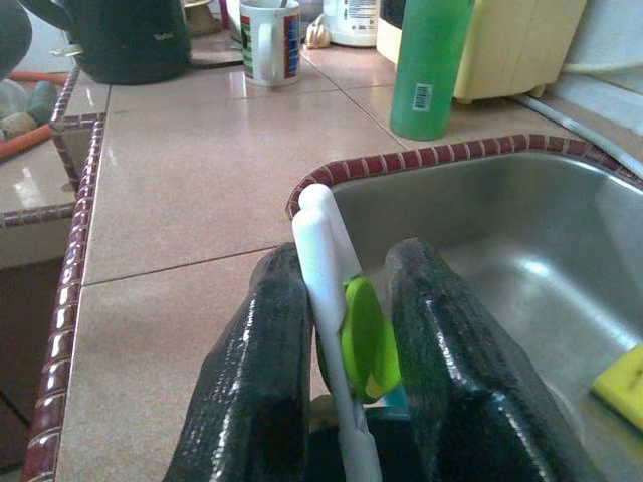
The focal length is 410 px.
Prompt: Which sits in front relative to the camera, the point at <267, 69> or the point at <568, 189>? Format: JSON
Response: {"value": "point at <568, 189>"}

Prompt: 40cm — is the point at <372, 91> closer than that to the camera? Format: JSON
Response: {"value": false}

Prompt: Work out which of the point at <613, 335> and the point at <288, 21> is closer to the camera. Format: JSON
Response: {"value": "point at <613, 335>"}

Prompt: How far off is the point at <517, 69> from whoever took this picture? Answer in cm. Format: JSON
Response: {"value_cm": 45.3}

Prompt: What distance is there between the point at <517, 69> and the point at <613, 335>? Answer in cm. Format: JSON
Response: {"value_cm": 30.1}

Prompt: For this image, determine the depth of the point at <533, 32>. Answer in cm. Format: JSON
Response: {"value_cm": 43.2}

